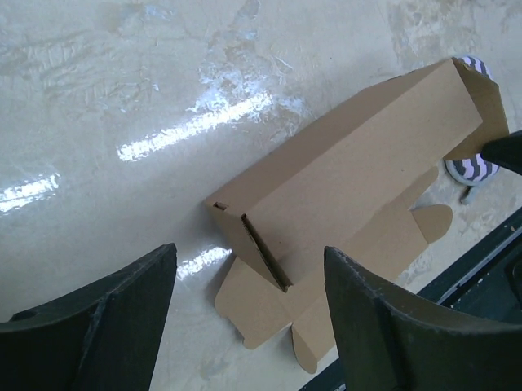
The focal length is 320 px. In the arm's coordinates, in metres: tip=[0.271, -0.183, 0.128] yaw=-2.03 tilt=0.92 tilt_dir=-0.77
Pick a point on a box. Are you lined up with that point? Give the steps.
Box: pixel (341, 185)
Spot straight below the gripper: (201, 230)
Error right in the picture ≈ 0.061 m
Error up in the picture ≈ 0.032 m
Picture right, in the arm's axes = (cos(yaw), sin(yaw)) = (cos(-2.03), sin(-2.03)) = (-0.443, -0.896)
Picture up, in the arm's axes = (-sin(yaw), cos(yaw)) = (0.896, -0.443)
Move = error right × picture right + error up × picture up = 0.061 × (-0.443, -0.896) + 0.032 × (0.896, -0.443) = (0.002, -0.069) m
Goal = tip + move = (0.271, -0.183) + (0.002, -0.069) = (0.273, -0.252) m
Distance to move = √(0.002² + (-0.069)²) = 0.069 m
Lined up (within 0.02 m)? 0.069 ≥ 0.02, so no
